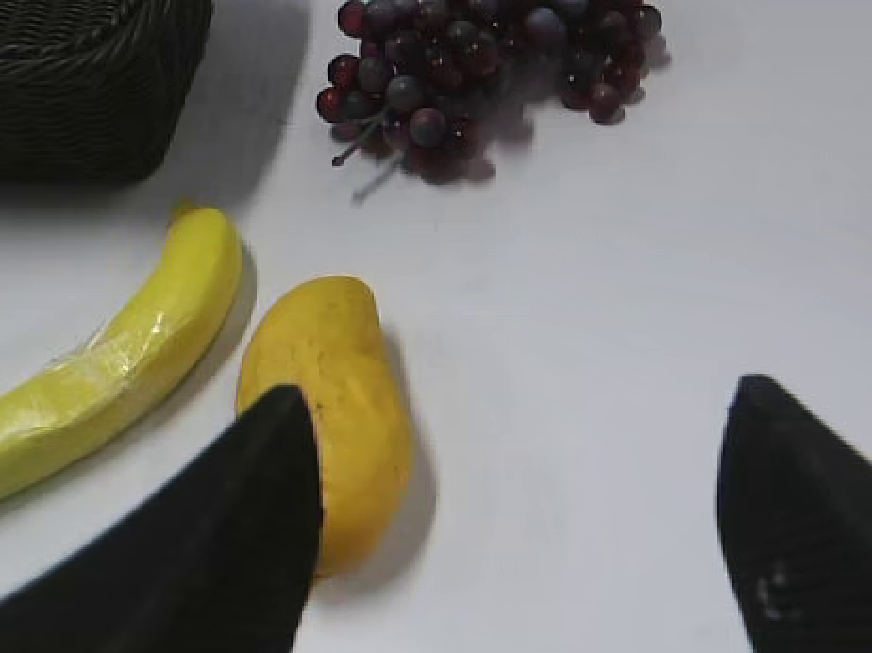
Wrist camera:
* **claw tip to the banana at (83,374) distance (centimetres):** 26.8
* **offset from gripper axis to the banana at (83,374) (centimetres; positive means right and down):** [-15.5, 10.1]
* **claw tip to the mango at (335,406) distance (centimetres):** 19.9
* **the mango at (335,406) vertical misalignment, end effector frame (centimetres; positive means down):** 9.7
